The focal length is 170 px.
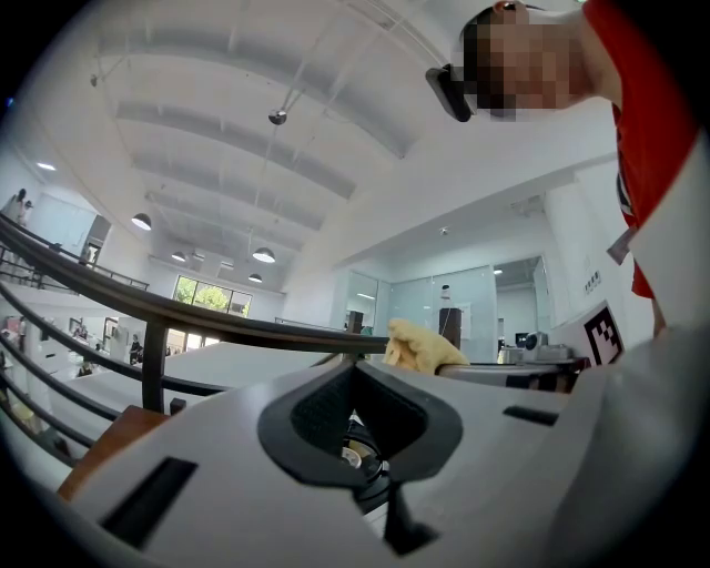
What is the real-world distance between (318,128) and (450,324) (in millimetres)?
3206

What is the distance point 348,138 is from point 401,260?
3.100 metres

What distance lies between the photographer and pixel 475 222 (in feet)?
9.255

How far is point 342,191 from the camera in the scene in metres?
3.379

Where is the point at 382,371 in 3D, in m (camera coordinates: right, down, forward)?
(0.018, 0.054, 0.092)

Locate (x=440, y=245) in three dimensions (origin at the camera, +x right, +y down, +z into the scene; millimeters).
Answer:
(2007, -793, 3485)

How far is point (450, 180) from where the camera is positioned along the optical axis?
1.548 m

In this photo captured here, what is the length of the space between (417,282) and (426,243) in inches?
38.14

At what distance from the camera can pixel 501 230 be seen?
97.87 inches

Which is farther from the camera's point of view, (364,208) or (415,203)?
(364,208)

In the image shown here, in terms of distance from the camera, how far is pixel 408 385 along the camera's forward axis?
0.074 m

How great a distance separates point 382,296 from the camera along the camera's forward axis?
14.537 feet

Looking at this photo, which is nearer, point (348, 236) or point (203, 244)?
point (348, 236)

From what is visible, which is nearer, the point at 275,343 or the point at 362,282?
the point at 275,343

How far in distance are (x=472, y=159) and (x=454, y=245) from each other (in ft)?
7.144

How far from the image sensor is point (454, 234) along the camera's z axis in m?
3.213

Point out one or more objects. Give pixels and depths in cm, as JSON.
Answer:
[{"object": "cloth", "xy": [422, 346], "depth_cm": 12.5}]

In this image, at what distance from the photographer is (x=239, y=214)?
4062mm
